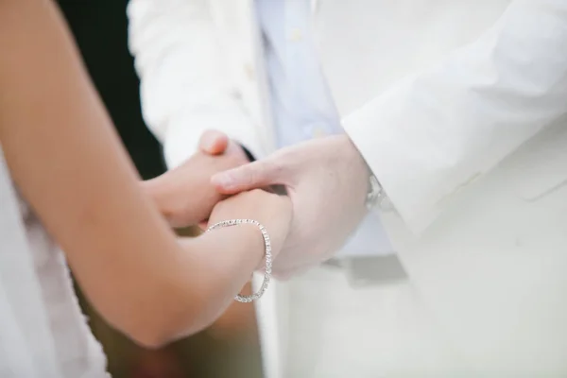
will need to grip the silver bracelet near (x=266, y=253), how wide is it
6.2 centimetres

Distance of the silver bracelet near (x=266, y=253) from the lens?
63.7 centimetres

